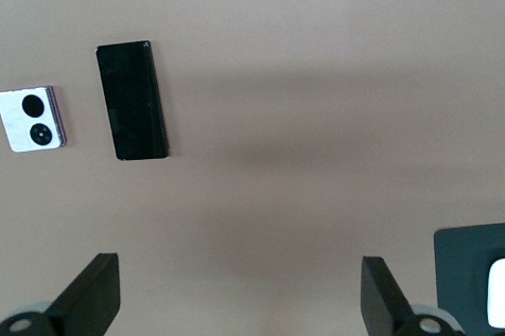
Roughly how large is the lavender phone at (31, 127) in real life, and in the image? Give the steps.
True size ≈ 8.5 cm
Edge pixels: (22, 89), (37, 150)
Apparent size = √((37 - 22)² + (150 - 89)²) = 63 px
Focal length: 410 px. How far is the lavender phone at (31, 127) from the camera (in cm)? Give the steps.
Distance from the camera = focal length · true size / apparent size = 410 · 8.5 / 63 = 55.3 cm
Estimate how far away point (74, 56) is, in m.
0.54
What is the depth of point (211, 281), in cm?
60.7
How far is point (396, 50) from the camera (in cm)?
50.2
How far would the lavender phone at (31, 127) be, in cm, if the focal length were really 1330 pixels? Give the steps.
Distance from the camera = focal length · true size / apparent size = 1330 · 8.5 / 63 = 179.4 cm
